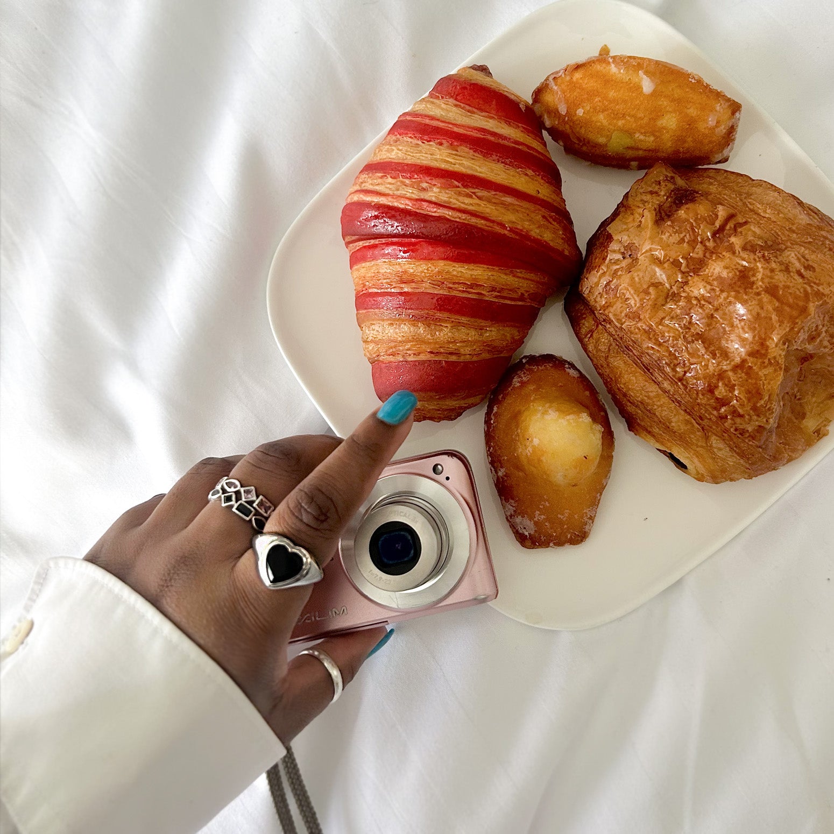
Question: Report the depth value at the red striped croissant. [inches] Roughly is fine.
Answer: 13 inches.

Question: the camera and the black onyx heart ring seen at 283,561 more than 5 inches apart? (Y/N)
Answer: Y.

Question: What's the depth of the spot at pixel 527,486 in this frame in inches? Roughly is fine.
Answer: 14 inches.

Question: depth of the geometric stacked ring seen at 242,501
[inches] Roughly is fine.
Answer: 12 inches.

